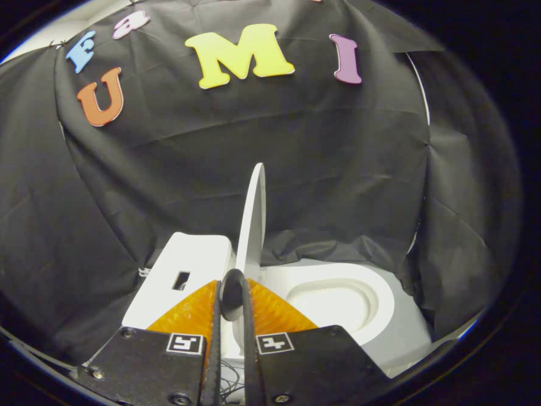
What's the depth to the white boxy cistern at (181, 268)?
(a) 106.2 centimeters (b) 40.2 centimeters (c) 65.4 centimeters (d) 24.7 centimeters
b
Where along the depth axis is the spot at pixel (142, 118), counting from the camera?
(a) 69.3 centimeters (b) 45.5 centimeters
a
Depth-wise, which is further back, the spot at pixel (279, 170) or the spot at pixel (230, 62)?
(a) the spot at pixel (230, 62) (b) the spot at pixel (279, 170)
b
From the camera, how far is the spot at pixel (392, 154)?
(a) 58.8 centimeters (b) 117.2 centimeters (c) 165.5 centimeters (d) 83.0 centimeters
d
What's the straight distance from the white boxy cistern at (181, 268) over to the spot at pixel (279, 170)?
(a) 133.6 centimeters (b) 67.9 centimeters
b
Checking: how far is the spot at pixel (108, 275) from my camera right now?
(a) 84.7 centimeters (b) 55.7 centimeters (c) 36.6 centimeters
a
